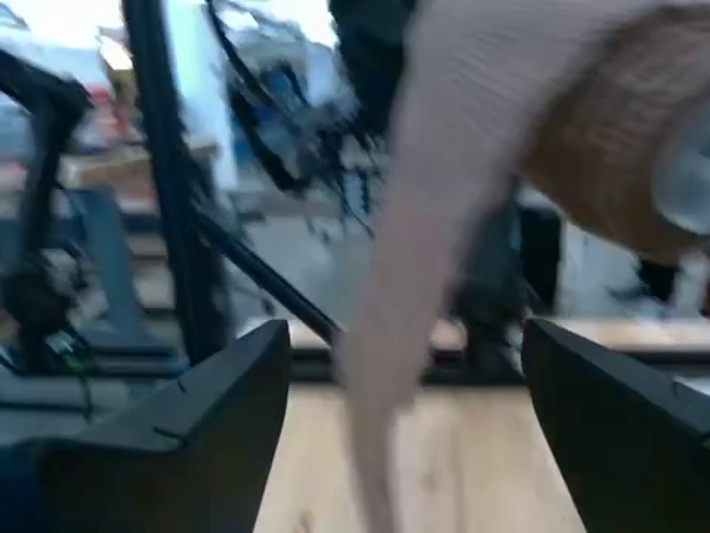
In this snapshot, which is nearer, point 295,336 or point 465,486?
point 465,486

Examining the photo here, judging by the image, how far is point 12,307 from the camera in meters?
0.609

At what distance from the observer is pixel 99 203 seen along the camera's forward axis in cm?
124.7

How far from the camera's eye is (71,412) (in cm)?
190.2

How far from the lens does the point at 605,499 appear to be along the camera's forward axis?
76mm

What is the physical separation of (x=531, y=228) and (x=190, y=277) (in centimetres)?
203.7

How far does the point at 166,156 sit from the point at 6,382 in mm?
2197

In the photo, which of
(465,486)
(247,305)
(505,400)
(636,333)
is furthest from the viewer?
(247,305)

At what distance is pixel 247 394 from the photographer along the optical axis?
0.075 metres

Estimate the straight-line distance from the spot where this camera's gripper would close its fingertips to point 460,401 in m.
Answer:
0.473

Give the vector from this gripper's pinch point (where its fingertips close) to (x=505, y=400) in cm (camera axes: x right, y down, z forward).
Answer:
(16.0, 13.6, 43.5)

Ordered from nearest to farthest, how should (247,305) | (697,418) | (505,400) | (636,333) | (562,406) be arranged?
(697,418)
(562,406)
(505,400)
(636,333)
(247,305)

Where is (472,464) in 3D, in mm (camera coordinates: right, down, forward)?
(113, 189, 455)

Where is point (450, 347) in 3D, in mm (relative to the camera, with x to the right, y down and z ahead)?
(127, 106, 630)

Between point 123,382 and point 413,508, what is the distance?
1.438ft

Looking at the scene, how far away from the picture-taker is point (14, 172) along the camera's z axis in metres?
1.192

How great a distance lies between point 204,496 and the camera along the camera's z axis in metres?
0.062

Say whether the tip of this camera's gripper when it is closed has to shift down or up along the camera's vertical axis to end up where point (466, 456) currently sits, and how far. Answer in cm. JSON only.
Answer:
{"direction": "down", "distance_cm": 16.8}

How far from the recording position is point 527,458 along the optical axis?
455mm

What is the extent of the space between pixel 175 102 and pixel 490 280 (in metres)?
0.396

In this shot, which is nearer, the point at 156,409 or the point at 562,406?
the point at 156,409

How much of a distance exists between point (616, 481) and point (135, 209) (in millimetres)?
1828

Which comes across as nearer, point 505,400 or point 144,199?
point 505,400

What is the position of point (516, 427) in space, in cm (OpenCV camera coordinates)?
(17.1, 16.9, 49.9)

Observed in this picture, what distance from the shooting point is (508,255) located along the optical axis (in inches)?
20.82

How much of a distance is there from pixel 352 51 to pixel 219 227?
394mm

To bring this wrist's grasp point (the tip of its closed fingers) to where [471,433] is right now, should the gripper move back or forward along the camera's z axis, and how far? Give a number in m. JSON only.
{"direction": "forward", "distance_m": 0.386}
